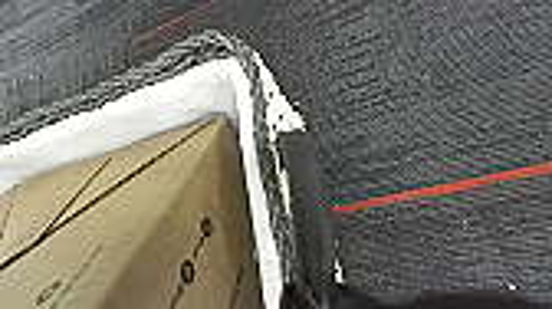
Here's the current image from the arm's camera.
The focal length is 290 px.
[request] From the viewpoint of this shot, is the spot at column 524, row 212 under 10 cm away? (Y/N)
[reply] N
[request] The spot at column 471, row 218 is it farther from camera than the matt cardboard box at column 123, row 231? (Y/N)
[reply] Y
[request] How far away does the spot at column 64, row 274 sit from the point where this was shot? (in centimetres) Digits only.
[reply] 12.8
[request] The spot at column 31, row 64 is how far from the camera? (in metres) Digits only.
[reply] 0.565
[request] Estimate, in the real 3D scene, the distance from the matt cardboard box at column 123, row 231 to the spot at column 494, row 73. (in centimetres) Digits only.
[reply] 34.4
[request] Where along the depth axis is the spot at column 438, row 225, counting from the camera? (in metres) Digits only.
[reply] 0.271
